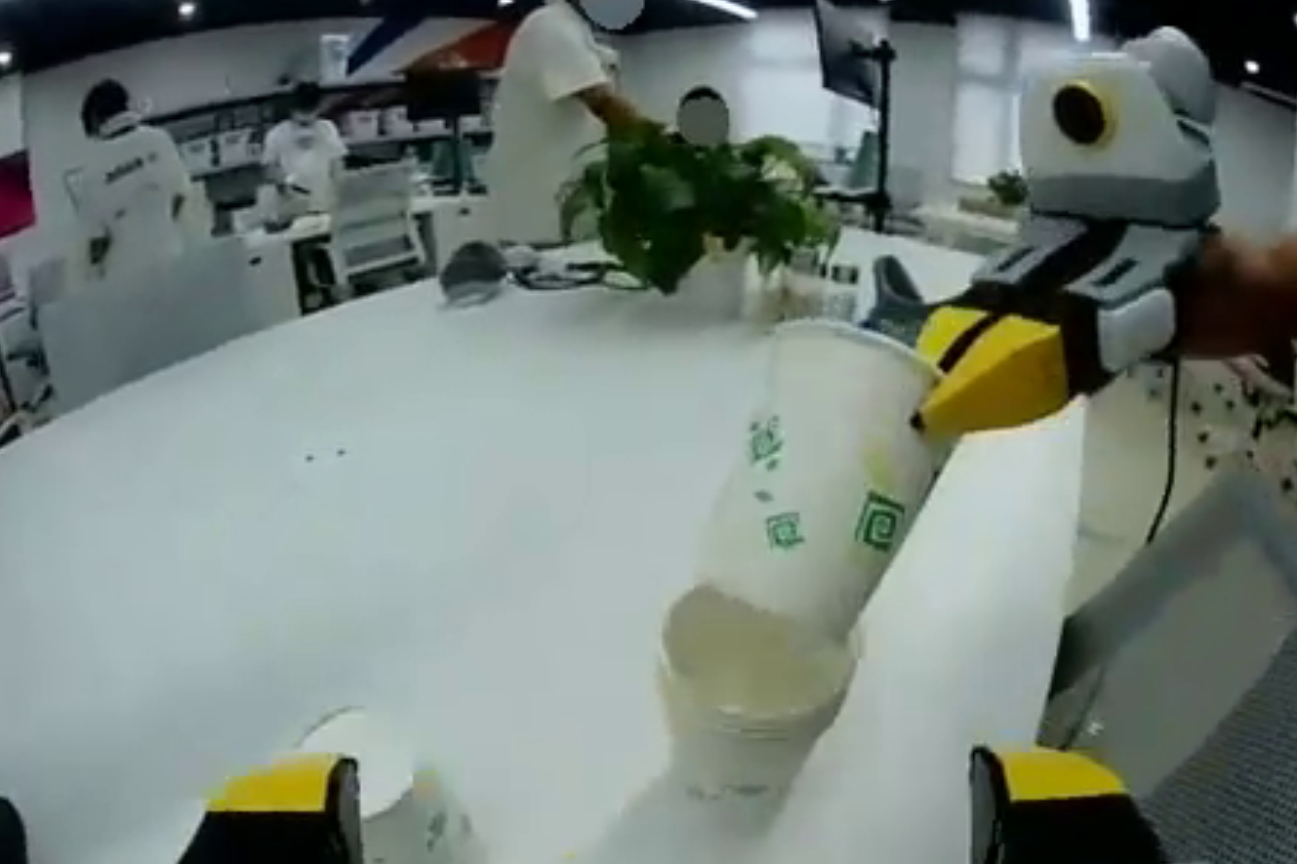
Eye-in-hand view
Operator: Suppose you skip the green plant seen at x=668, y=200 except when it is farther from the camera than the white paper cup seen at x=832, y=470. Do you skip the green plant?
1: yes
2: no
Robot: 2
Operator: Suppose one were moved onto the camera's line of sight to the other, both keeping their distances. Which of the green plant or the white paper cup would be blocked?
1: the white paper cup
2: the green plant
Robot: 2
